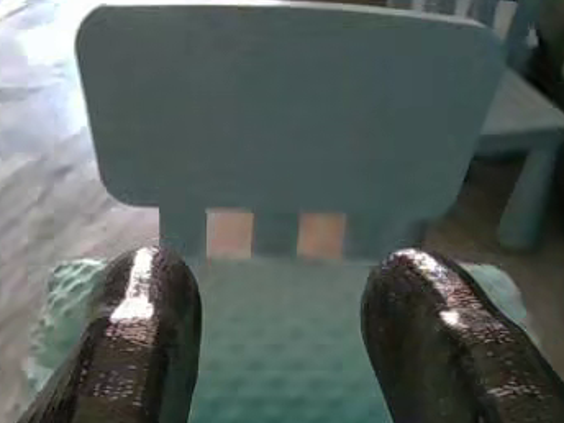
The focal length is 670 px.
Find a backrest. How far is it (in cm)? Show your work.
Pixel: (272, 109)
Endpoints: (90, 128), (479, 128)
Size in pixels = 479 - 90 = 389 px
Actual size ≈ 36.9 cm
Distance = focal length * actual size / size in pixels = 670 * 36.9 / 389 = 63.6 cm
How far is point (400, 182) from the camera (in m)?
0.662
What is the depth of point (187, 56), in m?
0.597
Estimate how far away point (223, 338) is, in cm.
52.9
